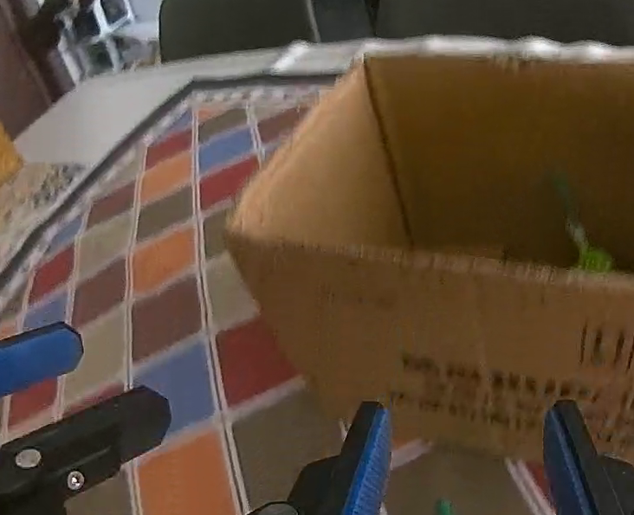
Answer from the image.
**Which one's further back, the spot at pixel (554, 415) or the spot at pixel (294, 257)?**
The spot at pixel (294, 257).

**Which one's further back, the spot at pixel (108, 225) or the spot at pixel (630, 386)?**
The spot at pixel (108, 225).

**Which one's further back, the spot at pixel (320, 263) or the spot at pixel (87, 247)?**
The spot at pixel (87, 247).

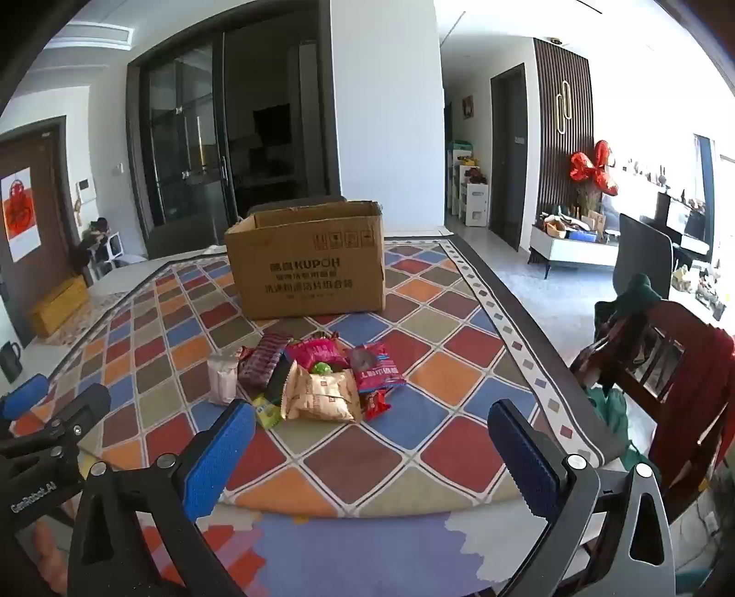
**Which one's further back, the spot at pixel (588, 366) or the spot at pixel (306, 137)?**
The spot at pixel (306, 137).

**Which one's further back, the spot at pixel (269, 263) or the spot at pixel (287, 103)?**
The spot at pixel (287, 103).

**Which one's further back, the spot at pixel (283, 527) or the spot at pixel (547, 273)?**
The spot at pixel (547, 273).

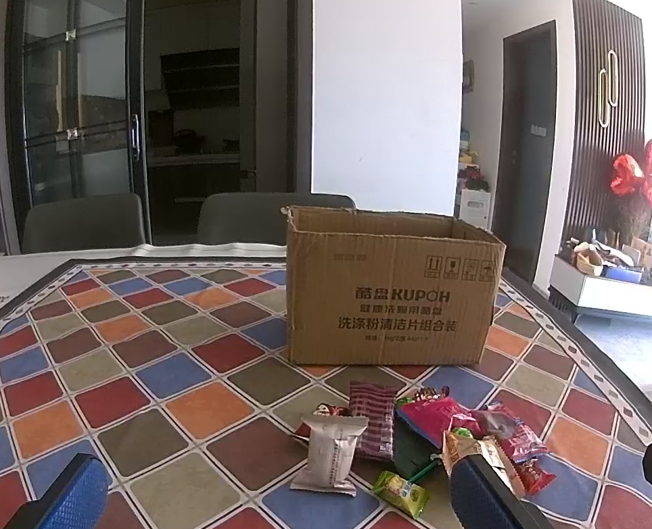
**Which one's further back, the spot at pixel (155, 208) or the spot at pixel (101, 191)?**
The spot at pixel (155, 208).

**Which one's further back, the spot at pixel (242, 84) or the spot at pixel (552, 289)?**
The spot at pixel (552, 289).

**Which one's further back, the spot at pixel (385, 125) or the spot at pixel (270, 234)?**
The spot at pixel (385, 125).

